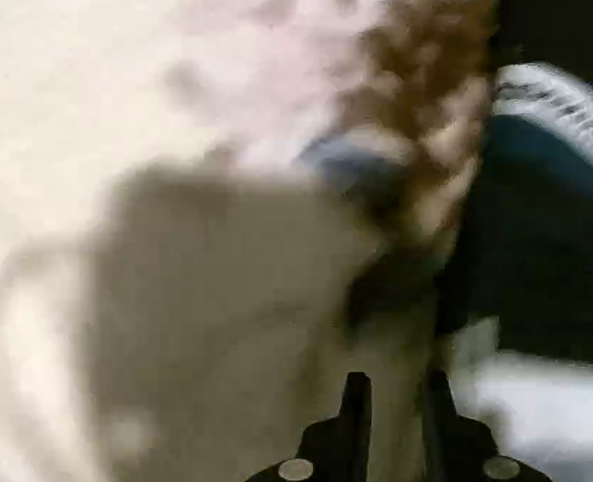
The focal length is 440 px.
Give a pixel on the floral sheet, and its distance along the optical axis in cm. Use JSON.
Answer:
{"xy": [102, 107], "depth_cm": 14.1}

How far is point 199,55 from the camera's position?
150mm

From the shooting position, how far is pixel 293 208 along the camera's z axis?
0.140 meters

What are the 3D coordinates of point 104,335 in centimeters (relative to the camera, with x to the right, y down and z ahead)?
(-6.2, 2.8, 12.7)

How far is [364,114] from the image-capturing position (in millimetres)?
155

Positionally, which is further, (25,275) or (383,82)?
(383,82)

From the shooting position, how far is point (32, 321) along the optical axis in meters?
0.124

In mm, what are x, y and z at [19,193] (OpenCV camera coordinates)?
(-99, -18, 131)

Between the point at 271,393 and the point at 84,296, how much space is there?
6.8 centimetres

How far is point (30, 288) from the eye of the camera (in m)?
0.126

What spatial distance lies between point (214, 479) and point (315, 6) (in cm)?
17.7

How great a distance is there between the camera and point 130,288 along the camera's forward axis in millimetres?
131

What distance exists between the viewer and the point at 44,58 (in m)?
0.141

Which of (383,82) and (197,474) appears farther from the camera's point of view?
(383,82)

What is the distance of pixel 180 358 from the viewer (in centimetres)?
12.9

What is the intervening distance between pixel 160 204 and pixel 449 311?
10.2 cm

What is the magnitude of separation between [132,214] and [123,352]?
1.70 inches
